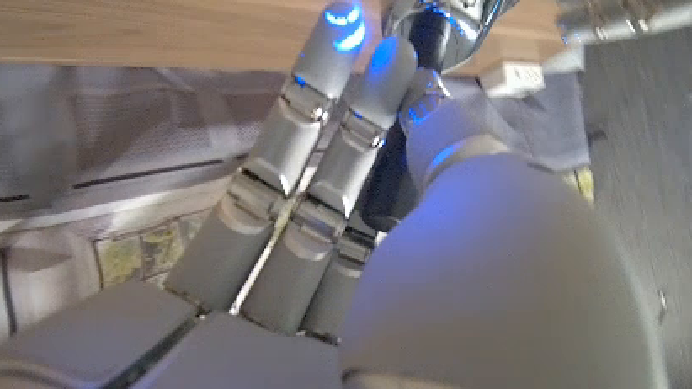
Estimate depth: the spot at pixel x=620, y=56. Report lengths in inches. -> Maybe 71.5 in.
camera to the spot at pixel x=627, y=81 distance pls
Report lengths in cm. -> 178.3 cm.
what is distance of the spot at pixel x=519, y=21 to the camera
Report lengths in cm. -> The camera is 69.7 cm from the spot at pixel x=519, y=21.
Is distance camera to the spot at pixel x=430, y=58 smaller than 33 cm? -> Yep
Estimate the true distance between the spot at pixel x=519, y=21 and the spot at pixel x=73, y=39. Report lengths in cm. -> Just about 67.7 cm.
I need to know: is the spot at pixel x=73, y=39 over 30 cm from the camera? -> Yep
